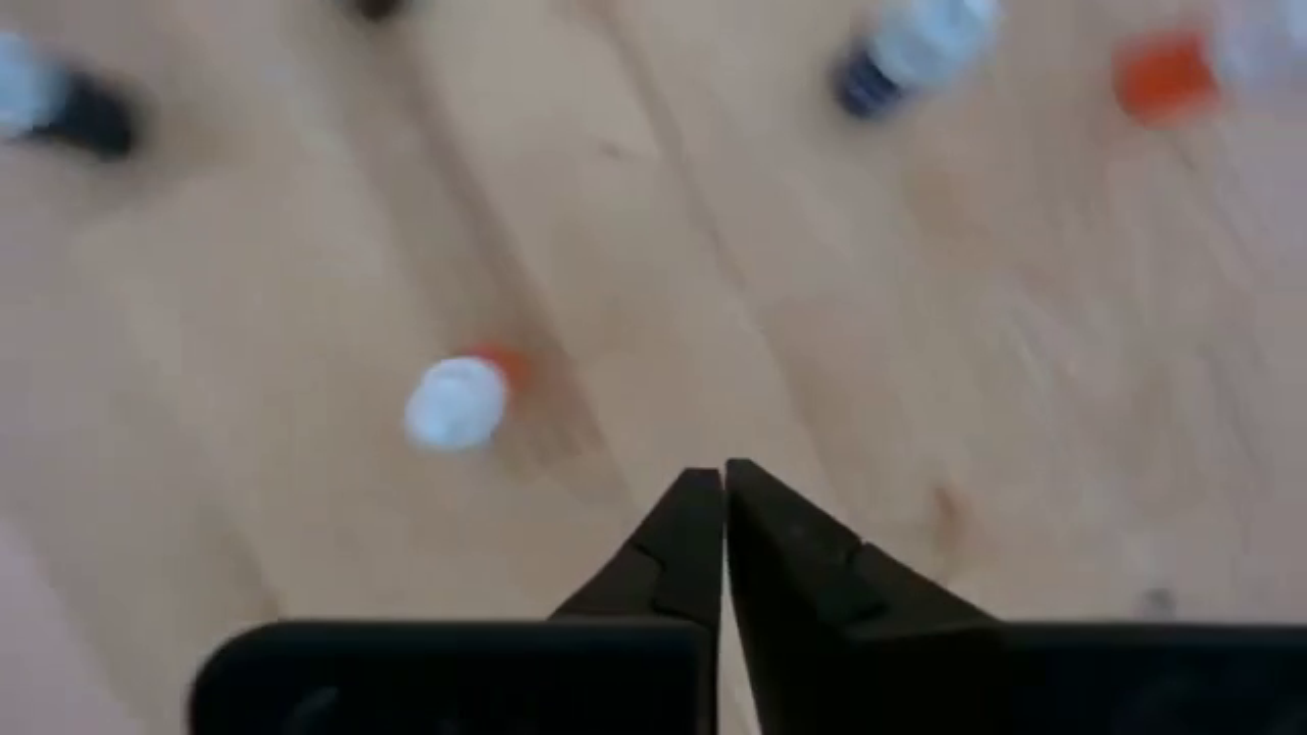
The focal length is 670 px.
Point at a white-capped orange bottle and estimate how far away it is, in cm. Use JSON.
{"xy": [460, 401], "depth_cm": 12.0}
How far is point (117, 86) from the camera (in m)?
0.149
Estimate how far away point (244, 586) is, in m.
0.165
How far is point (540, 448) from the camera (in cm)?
16.4
